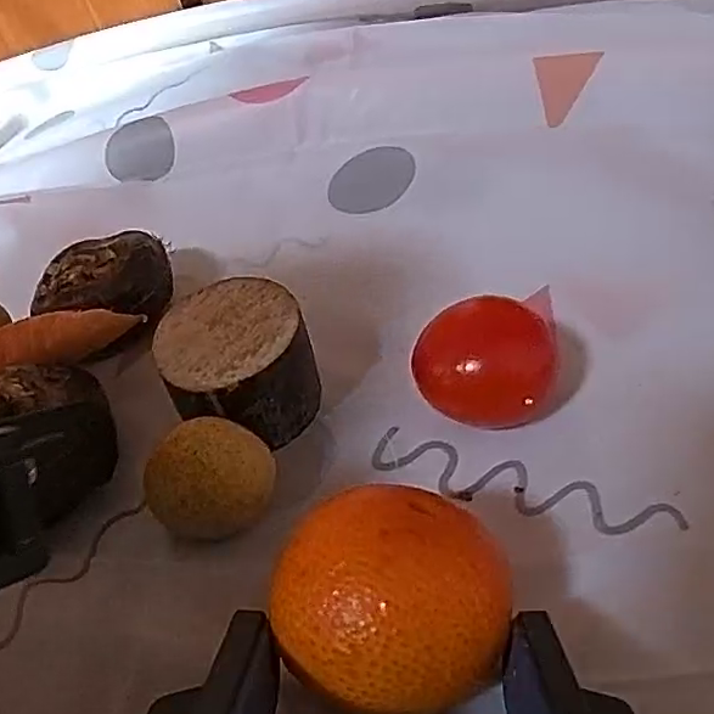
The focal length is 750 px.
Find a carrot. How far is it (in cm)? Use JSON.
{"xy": [77, 332], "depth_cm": 17.9}
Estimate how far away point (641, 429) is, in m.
0.15
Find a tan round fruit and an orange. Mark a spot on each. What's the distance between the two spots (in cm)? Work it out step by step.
Tan round fruit: pixel (212, 474), depth ≈ 14.3 cm
Orange: pixel (388, 584), depth ≈ 9.9 cm
Gap across the image ≈ 3.6 cm
Depth gap = 14.3 - 9.9 = 4.4 cm
Distance = √(gap across the image² + depth gap²) = √(3.6² + 4.4²) = 5.7 cm
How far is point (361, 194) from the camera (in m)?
0.23
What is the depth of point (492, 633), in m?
0.10
